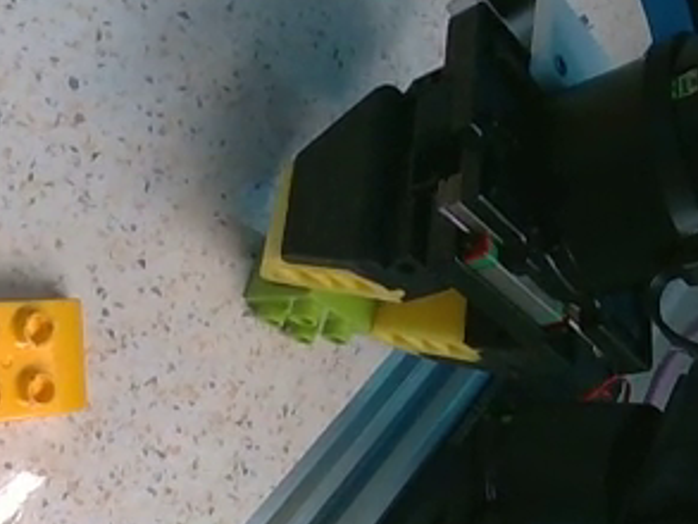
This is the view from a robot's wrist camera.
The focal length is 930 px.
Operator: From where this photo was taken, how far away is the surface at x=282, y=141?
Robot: From the lens, the surface at x=282, y=141 is about 0.338 m away.
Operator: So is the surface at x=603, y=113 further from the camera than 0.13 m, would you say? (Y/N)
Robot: Y
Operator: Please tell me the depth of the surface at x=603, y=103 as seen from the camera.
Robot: Relative to the camera, the surface at x=603, y=103 sits at a depth of 0.246 m.
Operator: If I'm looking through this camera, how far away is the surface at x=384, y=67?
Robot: In this image, the depth of the surface at x=384, y=67 is roughly 0.381 m.
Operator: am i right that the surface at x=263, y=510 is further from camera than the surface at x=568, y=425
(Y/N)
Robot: N
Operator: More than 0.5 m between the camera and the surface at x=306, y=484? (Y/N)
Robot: N
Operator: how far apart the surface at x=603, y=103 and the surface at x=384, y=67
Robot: The surface at x=384, y=67 lies at a distance from the surface at x=603, y=103 of about 0.148 m.
